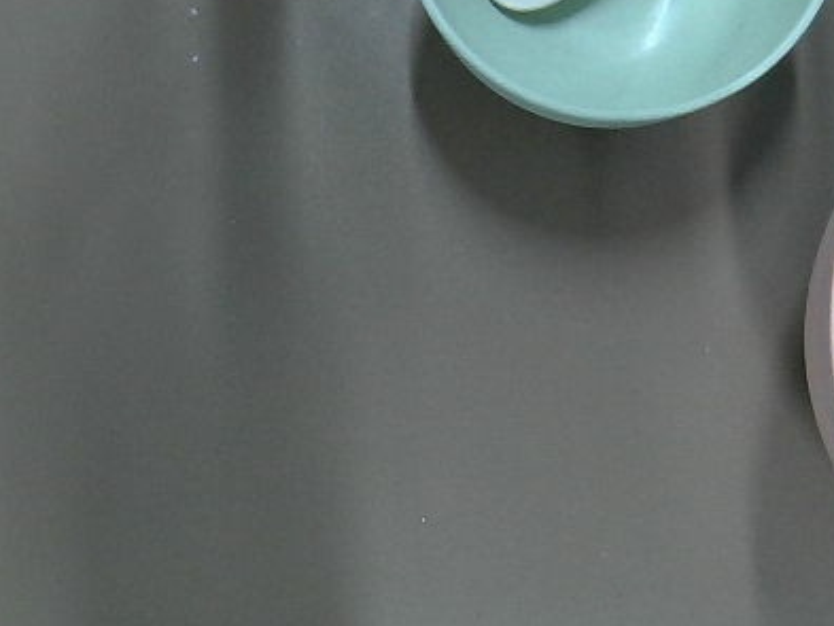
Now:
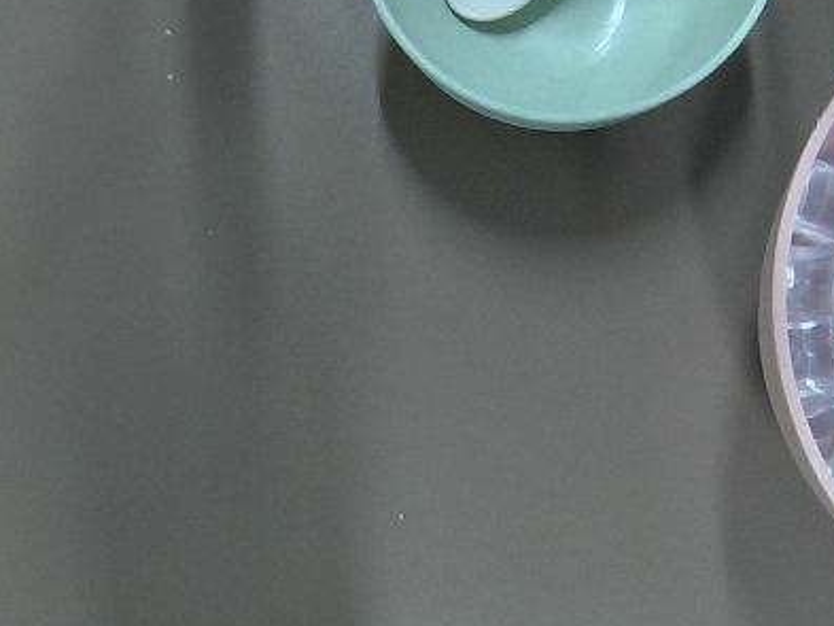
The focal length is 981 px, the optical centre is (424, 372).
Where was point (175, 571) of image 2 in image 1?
[188, 571]
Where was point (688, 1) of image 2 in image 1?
out of view
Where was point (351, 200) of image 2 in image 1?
[380, 192]
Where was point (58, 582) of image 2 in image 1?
[66, 578]
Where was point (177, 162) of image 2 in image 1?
[200, 147]
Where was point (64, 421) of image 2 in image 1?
[77, 412]
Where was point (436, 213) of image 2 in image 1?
[467, 208]
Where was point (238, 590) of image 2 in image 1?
[253, 592]
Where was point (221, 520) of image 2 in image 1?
[238, 519]
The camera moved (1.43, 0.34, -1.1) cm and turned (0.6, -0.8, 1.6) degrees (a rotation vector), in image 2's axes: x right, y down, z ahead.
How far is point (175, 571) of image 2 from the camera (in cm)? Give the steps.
Match in image 1: (188, 571)
Lens distortion: small
Without the rotation = (188, 571) rotated by (-0.6, 0.8, -1.6) degrees = (208, 587)
Disparity in x = 208 - 175 = 33 px
Pixels from centre = 208 - 424 = -216 px
Depth = (focal length · move right - pixels from centre · move ahead) / disparity = (981 · 1.43 - (-216) · (-1.1)) / 33 = (1402.83 - 237.6) / 33 = 1165.23 / 33 = 35.3 cm
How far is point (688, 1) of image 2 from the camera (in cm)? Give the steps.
Match in image 1: out of view, so can't triangulate
Depth ≈ 34.3 cm
